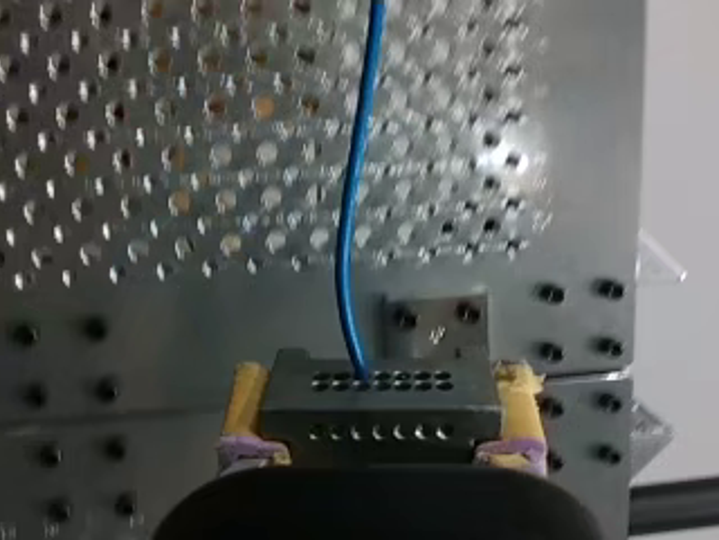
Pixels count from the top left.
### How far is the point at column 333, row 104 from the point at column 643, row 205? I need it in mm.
158 millimeters

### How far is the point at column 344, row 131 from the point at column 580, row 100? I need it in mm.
108 millimeters

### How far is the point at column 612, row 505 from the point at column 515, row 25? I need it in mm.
244 millimeters

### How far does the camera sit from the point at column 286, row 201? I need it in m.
0.306 meters

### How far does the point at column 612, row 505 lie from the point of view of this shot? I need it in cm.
35.1 centimeters

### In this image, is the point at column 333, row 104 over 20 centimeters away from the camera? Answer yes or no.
yes

